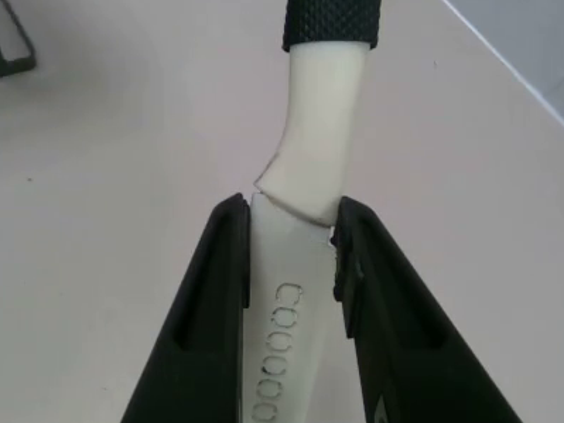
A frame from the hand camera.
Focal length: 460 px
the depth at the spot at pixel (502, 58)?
Approximately 16.7in.

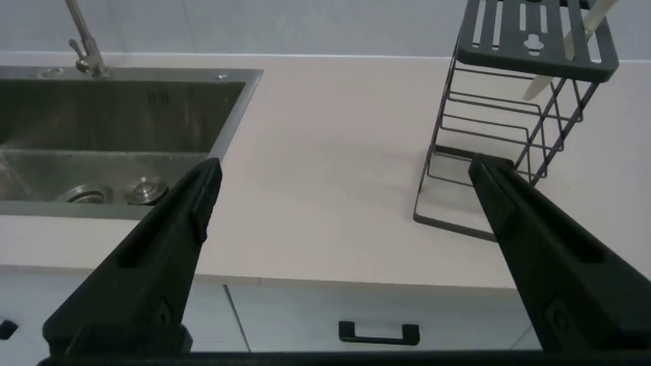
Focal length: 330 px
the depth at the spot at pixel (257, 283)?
Approximately 13.3in.

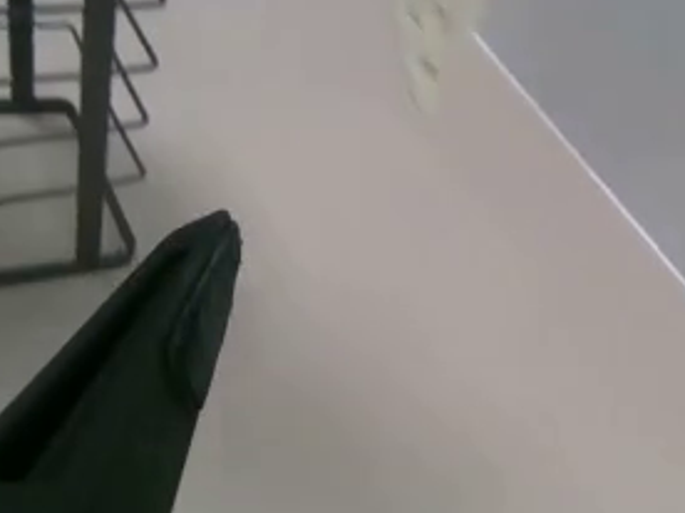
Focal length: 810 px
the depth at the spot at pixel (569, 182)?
Approximately 23.0in.

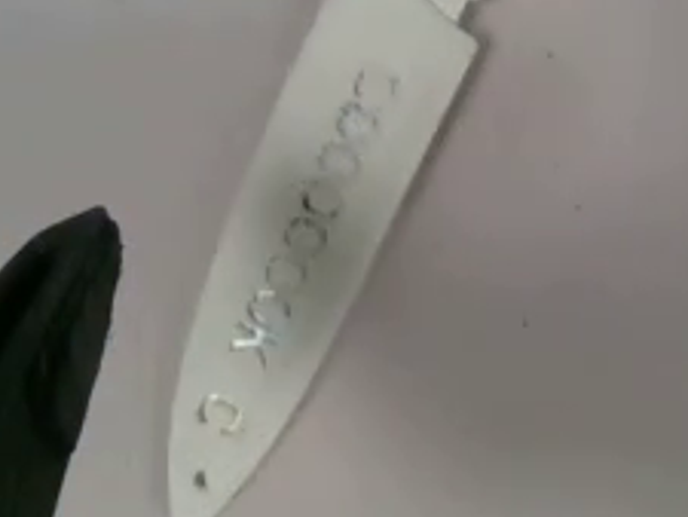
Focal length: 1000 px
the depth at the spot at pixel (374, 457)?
Approximately 7.2in.

